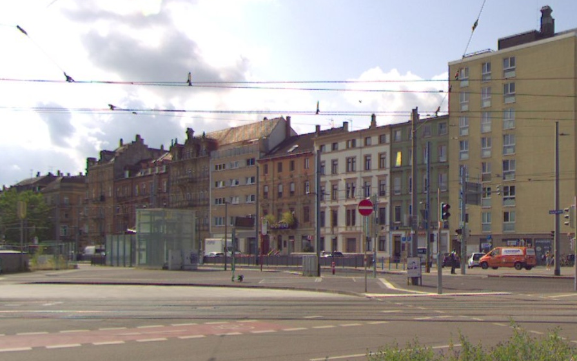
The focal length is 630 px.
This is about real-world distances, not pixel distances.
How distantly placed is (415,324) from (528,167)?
57.7 metres

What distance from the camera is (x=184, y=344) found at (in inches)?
390

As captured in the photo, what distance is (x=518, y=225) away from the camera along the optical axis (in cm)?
6542

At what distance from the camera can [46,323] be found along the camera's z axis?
12827 millimetres

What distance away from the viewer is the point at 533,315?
13.3 metres

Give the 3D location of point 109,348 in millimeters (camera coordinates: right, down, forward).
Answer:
(-2595, 2385, 9581)

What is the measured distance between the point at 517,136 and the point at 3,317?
2404 inches

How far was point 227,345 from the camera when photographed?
32.1 ft

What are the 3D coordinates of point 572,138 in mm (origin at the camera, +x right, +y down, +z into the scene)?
(28682, -4202, 61794)

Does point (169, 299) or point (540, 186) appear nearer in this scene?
point (169, 299)

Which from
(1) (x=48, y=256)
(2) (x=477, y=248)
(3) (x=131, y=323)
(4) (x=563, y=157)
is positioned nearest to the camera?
(3) (x=131, y=323)

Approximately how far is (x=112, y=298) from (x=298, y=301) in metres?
5.72

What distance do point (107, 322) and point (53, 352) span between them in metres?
3.59

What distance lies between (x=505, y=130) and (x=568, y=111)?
7.33 meters

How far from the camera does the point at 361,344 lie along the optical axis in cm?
967

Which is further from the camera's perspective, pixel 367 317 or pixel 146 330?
pixel 367 317

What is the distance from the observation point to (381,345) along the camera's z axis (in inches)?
385

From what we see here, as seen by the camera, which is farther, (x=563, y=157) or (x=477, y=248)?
(x=563, y=157)

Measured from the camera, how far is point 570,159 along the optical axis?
202 feet

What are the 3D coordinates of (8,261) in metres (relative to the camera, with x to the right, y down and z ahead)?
(-17.56, 5.07, 42.59)

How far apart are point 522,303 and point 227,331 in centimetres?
895

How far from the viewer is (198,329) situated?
38.0ft

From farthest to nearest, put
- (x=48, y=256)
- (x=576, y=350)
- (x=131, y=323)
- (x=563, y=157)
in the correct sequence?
(x=563, y=157) > (x=48, y=256) > (x=131, y=323) > (x=576, y=350)
